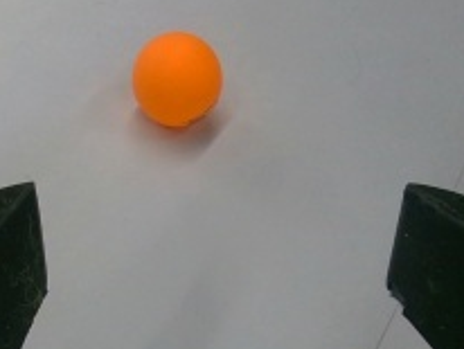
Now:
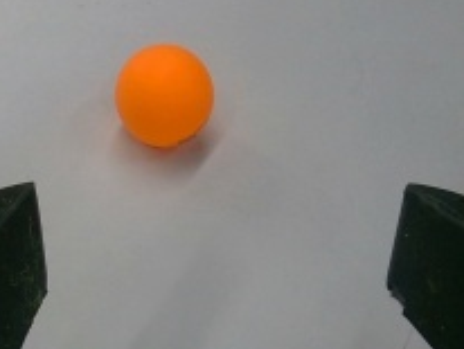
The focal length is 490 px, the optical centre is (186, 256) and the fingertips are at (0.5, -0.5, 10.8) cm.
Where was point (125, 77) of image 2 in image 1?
[141, 63]
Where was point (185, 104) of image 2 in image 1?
[196, 88]
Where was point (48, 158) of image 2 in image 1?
[67, 140]
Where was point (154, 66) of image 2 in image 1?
[168, 52]
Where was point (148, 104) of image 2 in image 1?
[162, 88]
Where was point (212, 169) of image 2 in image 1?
[220, 150]
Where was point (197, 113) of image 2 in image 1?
[206, 96]
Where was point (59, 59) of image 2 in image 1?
[79, 50]
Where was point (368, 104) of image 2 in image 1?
[366, 94]
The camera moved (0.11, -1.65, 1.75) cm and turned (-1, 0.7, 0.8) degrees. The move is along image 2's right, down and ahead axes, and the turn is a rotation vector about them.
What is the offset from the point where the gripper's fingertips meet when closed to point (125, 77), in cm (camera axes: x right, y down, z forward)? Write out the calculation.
Same point in image 1: (141, 63)
Lens distortion: small
Without the rotation = (141, 63) rotated by (1, -0.7, -0.8) degrees = (132, 54)
Shift in y = 54 - 77 = -23 px
Pixels from centre = 54 - 256 = -202 px
Depth = (focal length * move down - pixels from centre * move ahead) / shift = (490 * (-1.65) - (-202) * 1.75) / (-23) = (-808.5 - (-353.5)) / (-23) = -455 / (-23) = 19.8 cm
Right of the camera = (x - centre x) * depth / focal length = (125 - 186) * 19.8 / 490 = -2.5 cm
Down from the camera = (y - centre y) * depth / focal length = (77 - 256) * 19.8 / 490 = -7.2 cm
From the fingertips = (right, down, depth) - fingertips = (-2.5, -7.2, 19.8) - (0.5, -0.5, 10.8) = (-3.0, -6.7, 9.0) cm
Is that point where the fingertips would close? no
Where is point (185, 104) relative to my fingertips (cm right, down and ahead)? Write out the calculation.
Same point in image 1: (196, 88)
Lens distortion: small
Without the rotation = (196, 88) rotated by (1, -0.7, -0.8) degrees = (188, 78)
Shift in y = 78 - 104 = -26 px
Pixels from centre = 78 - 256 = -178 px
Depth = (focal length * move down - pixels from centre * move ahead) / shift = (490 * (-1.65) - (-178) * 1.75) / (-26) = (-808.5 - (-311.5)) / (-26) = -497 / (-26) = 19.1 cm
Right of the camera = (x - centre x) * depth / focal length = (185 - 186) * 19.1 / 490 = 0.0 cm
Down from the camera = (y - centre y) * depth / focal length = (104 - 256) * 19.1 / 490 = -5.9 cm
From the fingertips = (right, down, depth) - fingertips = (0.0, -5.9, 19.1) - (0.5, -0.5, 10.8) = (-0.5, -5.4, 8.3) cm
Is that point where the fingertips would close? no
